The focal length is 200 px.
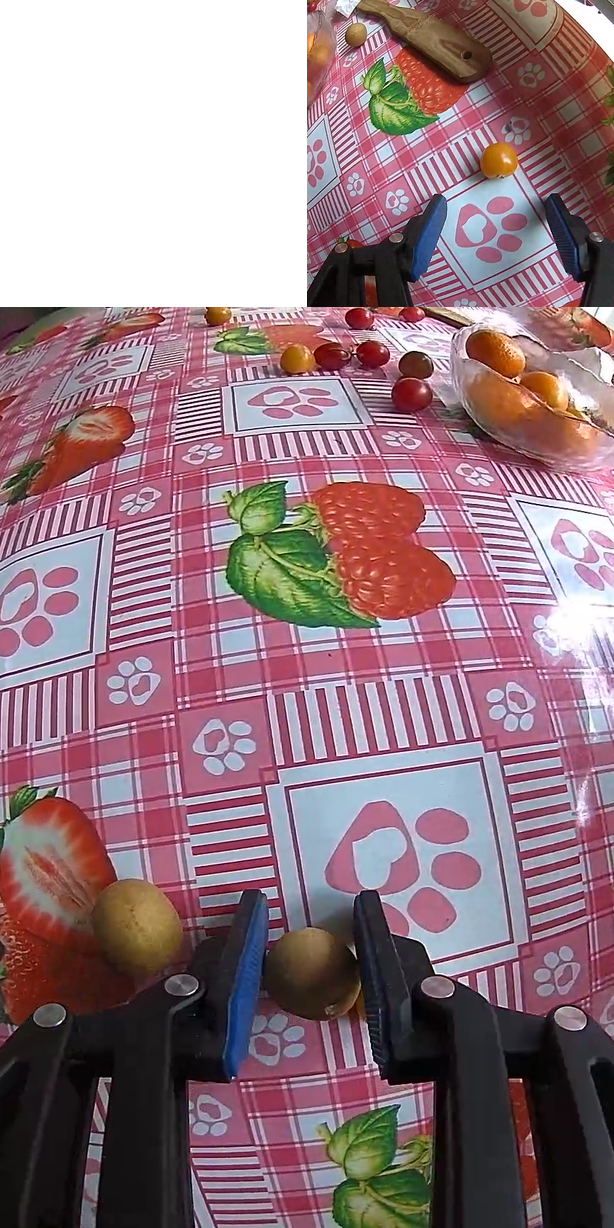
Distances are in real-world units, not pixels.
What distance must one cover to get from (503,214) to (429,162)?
0.060 m

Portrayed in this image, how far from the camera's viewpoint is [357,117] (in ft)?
0.511

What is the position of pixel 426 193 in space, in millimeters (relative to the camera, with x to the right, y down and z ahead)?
(-23, 27, 135)

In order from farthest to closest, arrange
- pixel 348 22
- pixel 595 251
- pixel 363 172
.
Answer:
1. pixel 348 22
2. pixel 363 172
3. pixel 595 251

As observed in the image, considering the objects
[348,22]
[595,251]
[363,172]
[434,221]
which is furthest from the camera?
[348,22]

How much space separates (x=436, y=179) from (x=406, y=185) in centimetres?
2.3

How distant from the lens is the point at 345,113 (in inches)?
6.26

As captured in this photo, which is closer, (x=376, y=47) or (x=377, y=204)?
(x=377, y=204)

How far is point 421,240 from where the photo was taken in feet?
0.263

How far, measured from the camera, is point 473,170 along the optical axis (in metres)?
0.132

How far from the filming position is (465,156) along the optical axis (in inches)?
5.27

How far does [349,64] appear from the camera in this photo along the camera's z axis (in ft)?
0.553

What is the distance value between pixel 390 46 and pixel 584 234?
20.2 centimetres

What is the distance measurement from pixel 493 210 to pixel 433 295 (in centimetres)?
8.3

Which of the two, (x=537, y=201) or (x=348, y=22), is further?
(x=348, y=22)

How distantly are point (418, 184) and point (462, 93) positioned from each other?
7.1cm

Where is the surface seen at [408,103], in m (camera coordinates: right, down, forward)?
(-0.041, -0.038, 0.148)

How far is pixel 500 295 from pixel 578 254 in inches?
3.41

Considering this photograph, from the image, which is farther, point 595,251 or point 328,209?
point 328,209

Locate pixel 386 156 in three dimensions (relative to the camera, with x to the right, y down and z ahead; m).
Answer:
(-0.056, 0.002, 0.144)

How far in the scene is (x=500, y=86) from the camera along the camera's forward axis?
0.440 ft

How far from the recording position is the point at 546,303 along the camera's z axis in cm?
10.7

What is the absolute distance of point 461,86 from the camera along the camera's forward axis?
141mm
